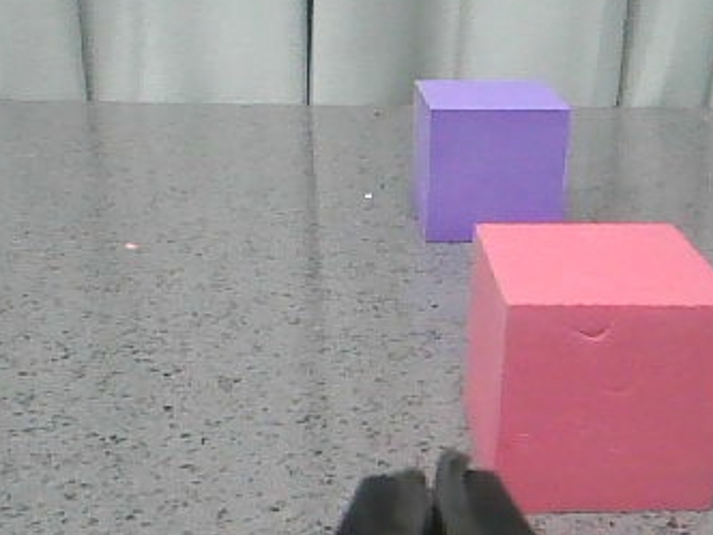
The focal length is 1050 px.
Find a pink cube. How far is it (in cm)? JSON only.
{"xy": [604, 325], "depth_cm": 25.4}
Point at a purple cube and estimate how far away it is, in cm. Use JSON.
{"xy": [490, 136], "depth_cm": 44.5}
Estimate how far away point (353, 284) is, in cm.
41.6
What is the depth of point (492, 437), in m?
0.27
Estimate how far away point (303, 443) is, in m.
0.30
